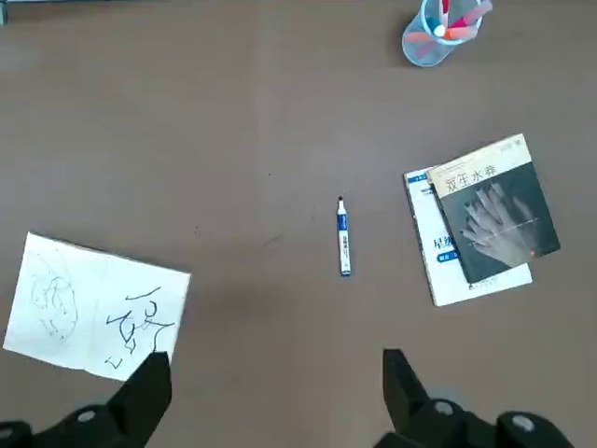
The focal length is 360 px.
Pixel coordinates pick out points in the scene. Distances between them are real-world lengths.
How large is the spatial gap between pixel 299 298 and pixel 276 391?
17.4cm

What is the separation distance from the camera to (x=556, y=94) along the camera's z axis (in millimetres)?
616

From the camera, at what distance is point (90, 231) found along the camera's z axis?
62.3 centimetres

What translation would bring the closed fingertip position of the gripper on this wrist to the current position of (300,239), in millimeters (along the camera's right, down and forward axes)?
(11, -31, 473)

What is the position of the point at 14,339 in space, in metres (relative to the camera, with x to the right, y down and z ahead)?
(-0.501, 0.200, 0.630)

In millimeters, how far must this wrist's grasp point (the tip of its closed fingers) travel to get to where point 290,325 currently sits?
495

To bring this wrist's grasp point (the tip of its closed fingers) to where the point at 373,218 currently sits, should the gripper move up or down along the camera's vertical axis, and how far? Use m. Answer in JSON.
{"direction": "up", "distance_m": 0.066}

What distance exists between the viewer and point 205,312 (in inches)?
24.91

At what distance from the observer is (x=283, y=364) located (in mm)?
639

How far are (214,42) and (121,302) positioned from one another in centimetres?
47.2

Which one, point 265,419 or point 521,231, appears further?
point 265,419

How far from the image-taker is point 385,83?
615 mm

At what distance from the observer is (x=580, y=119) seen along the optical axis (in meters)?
0.62

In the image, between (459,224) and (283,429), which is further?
(283,429)

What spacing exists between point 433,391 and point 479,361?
9.9 centimetres

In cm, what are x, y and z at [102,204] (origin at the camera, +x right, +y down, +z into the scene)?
(-34.1, -3.6, 62.1)

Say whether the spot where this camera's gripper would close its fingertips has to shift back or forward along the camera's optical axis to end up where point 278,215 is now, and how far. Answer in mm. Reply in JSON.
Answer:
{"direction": "forward", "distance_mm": 470}

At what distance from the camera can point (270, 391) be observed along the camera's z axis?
64.2cm

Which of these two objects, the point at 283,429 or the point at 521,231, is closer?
the point at 521,231

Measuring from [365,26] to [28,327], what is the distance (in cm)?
78.1

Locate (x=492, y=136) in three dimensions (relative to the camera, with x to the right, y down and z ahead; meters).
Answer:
(0.334, -0.154, 0.620)

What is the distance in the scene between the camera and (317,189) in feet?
2.05

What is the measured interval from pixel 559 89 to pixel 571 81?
0.02m

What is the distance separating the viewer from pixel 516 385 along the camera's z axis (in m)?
0.65

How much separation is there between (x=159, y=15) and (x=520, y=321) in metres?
0.82
